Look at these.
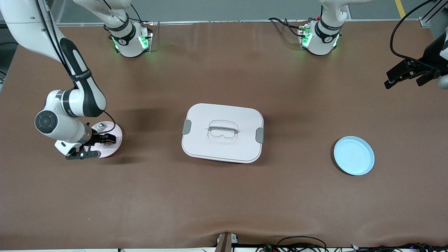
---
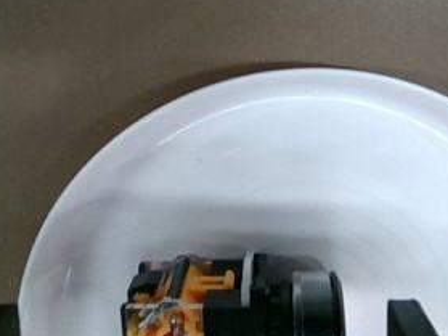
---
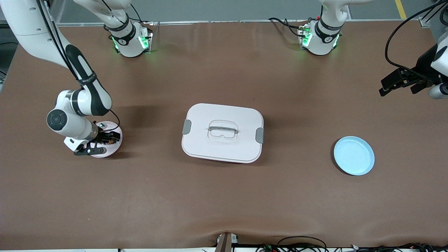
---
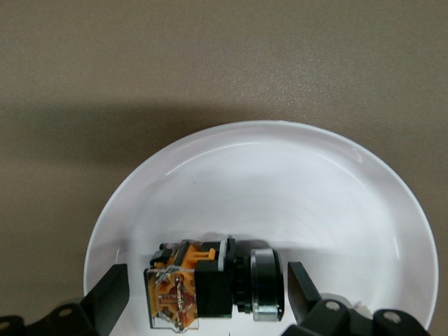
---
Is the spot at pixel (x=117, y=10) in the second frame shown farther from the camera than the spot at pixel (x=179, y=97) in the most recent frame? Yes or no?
yes
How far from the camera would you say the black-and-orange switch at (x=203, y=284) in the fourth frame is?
around 12.8 cm
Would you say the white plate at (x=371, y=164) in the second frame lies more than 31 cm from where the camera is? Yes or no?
no
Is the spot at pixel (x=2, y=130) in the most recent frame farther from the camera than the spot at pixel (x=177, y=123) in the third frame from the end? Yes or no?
no
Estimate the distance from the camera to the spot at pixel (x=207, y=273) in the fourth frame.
around 12.8 cm
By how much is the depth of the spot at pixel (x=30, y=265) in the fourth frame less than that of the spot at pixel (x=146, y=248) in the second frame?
5.3 cm
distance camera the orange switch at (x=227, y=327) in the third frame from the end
around 19.0 cm
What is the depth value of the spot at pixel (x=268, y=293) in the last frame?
around 12.7 cm
